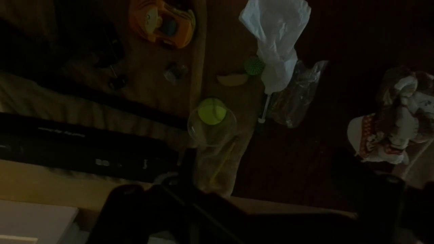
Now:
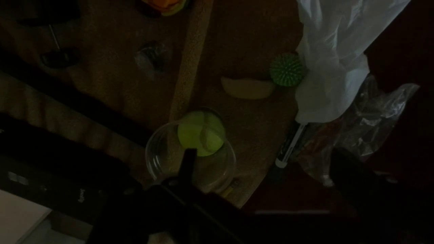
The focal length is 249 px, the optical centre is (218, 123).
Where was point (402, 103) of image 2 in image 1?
[318, 72]
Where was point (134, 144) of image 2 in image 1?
[168, 127]
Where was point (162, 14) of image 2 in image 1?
[178, 47]
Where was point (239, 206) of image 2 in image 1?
[240, 155]
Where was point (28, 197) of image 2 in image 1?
[108, 174]
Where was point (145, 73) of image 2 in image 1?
[170, 82]
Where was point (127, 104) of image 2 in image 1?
[161, 103]
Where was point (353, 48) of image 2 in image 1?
[285, 49]
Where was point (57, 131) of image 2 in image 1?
[116, 129]
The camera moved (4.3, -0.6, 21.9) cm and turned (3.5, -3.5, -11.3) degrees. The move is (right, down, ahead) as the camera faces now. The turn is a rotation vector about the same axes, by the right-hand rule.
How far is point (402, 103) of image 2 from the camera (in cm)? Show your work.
Same point in image 1: (318, 72)
Lens distortion: small
Without the rotation = (318, 72) rotated by (-3.5, 3.5, 11.3) degrees = (342, 109)
Parallax in x = 342 - 402 = -60 px
Pixels from centre = 342 - 218 = 124 px
Depth = (focal length × move right - pixels from centre × move ahead) / parallax = (249 × 4.3 - 124 × 21.9) / (-60) = (1070.7 - 2715.6) / (-60) = -1644.9 / (-60) = 27.4 cm
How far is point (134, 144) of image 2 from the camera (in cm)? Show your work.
Same point in image 1: (168, 127)
Lens distortion: small
Without the rotation = (168, 127) rotated by (-3.5, 3.5, 11.3) degrees = (182, 134)
Parallax in x = 182 - 134 = 48 px
Pixels from centre = 182 - 218 = -36 px
Depth = (focal length × move right - pixels from centre × move ahead) / parallax = (249 × 4.3 - (-36) × 21.9) / 48 = (1070.7 - (-788.4)) / 48 = 1859.1 / 48 = 38.7 cm
